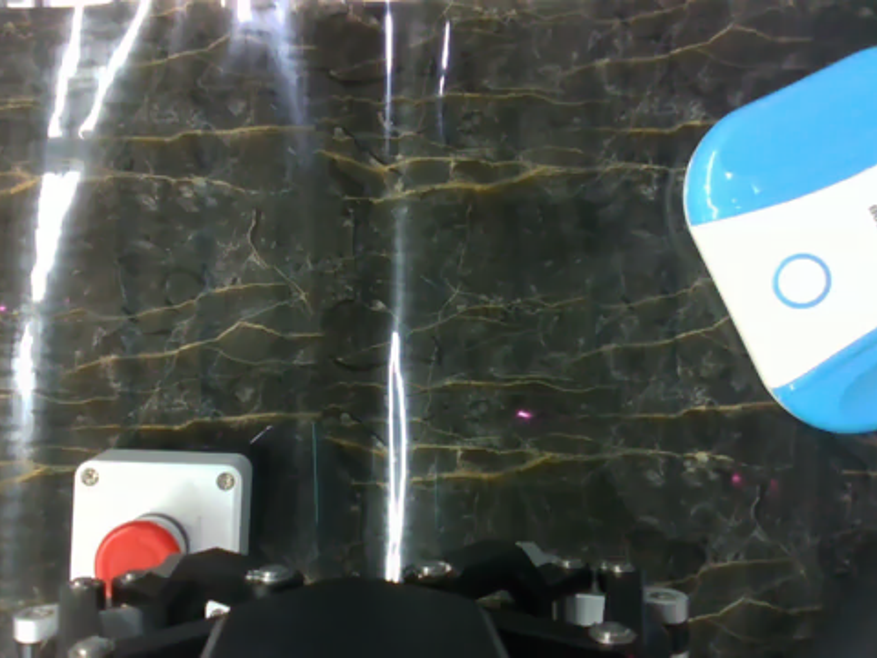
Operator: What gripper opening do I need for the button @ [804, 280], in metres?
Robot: Roughly 0.026 m.
